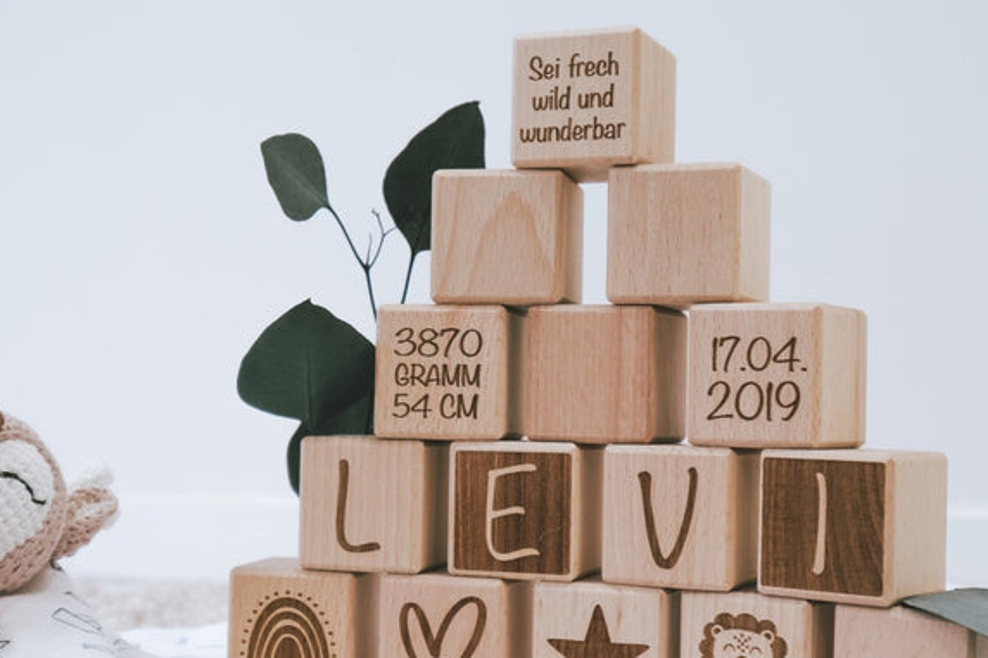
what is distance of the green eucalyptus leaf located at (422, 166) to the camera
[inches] 24.0 inches
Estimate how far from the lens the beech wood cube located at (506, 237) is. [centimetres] 57.2 centimetres
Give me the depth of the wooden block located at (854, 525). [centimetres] 53.2 centimetres
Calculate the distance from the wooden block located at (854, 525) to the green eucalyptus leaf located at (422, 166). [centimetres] 17.7 centimetres
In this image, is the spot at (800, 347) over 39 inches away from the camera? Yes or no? no
